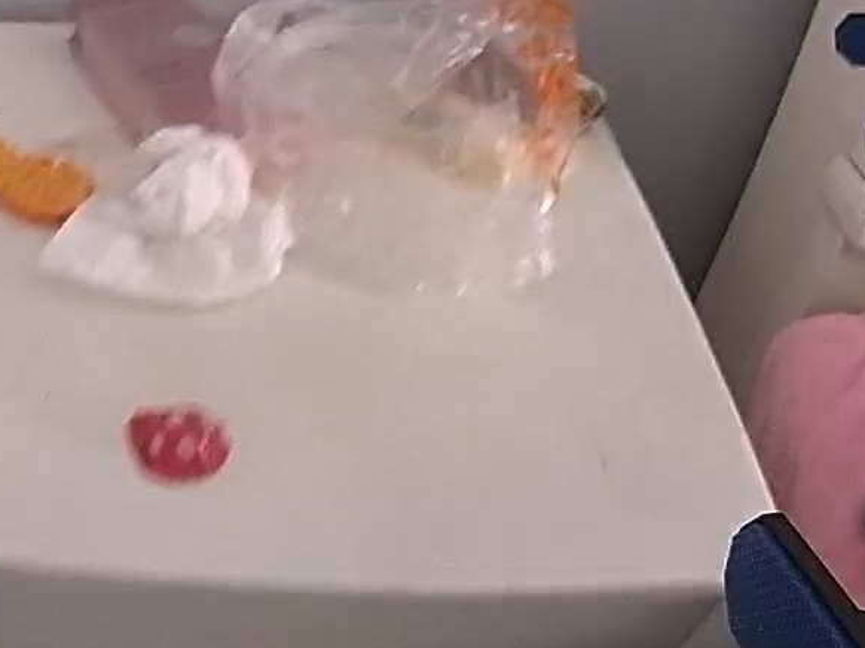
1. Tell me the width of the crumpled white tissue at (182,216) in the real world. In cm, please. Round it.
About 7 centimetres, judging by the image.
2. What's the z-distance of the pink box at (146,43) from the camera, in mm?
409 millimetres or so.
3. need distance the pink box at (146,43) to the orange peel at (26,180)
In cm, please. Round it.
My estimate is 9 centimetres.
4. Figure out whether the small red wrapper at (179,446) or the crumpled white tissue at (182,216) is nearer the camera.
I'd say the small red wrapper.
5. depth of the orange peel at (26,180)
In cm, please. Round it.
Roughly 36 centimetres from the viewpoint.
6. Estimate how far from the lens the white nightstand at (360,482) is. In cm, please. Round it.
Somewhere near 28 centimetres.
